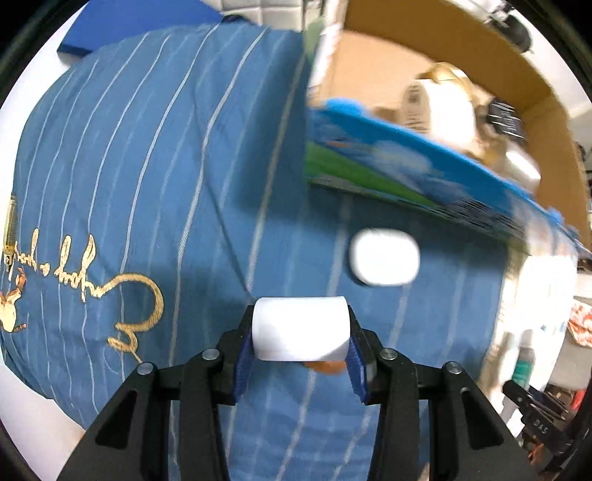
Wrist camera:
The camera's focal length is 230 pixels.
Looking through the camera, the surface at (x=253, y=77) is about 181 millimeters away.
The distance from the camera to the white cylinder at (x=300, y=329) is 93 millimeters.
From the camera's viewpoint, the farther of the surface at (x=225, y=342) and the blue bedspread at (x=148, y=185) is the blue bedspread at (x=148, y=185).
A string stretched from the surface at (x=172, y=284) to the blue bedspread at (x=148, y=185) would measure 97 millimeters.
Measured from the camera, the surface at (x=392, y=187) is 149 millimeters away.
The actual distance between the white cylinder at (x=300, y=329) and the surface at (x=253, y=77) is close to 235 millimeters.
